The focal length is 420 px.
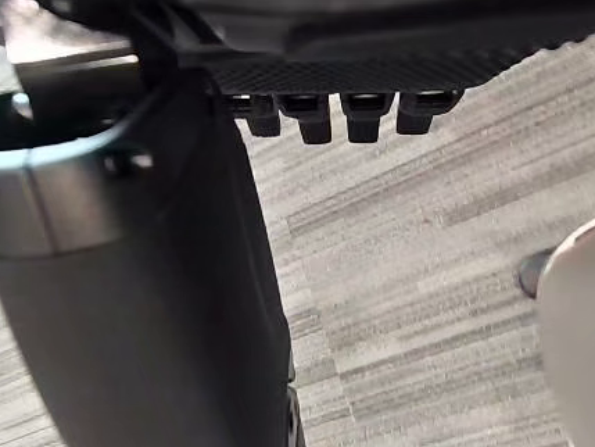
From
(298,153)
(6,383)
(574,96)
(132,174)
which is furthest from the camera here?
(6,383)

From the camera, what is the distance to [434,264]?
0.601 meters

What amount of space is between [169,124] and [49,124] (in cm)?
1.5

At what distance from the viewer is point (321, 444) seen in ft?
2.145

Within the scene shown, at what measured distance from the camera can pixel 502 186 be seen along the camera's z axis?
57.0cm

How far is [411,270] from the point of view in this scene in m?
0.615

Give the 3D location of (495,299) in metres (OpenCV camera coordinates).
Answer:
(0.274, 0.104, 0.569)

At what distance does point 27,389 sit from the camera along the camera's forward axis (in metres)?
0.888

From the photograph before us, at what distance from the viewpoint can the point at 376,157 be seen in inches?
25.39

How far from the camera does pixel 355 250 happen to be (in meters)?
0.650

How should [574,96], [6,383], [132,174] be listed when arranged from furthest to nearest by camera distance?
[6,383] → [574,96] → [132,174]

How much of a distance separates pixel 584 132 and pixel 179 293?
2.090 ft

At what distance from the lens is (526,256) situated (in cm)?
54.8

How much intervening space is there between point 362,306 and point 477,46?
60.7 centimetres

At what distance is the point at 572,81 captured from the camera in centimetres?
54.4

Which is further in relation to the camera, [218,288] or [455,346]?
[455,346]

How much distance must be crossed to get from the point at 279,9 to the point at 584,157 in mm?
621

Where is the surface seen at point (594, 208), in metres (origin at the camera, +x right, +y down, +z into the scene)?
(0.389, -0.019, 0.527)

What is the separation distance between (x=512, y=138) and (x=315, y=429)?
1.710ft

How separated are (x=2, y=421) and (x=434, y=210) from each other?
953 mm

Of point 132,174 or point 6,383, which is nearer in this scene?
point 132,174

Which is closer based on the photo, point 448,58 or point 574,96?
point 448,58

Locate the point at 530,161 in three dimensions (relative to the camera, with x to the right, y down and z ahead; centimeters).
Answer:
(32.3, -8.5, 55.8)
